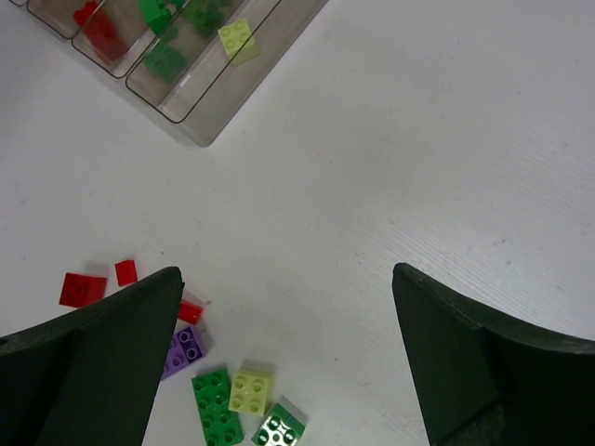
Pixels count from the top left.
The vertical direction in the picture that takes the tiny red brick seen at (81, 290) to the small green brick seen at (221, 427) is down.
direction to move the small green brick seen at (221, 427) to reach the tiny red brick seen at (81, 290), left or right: left
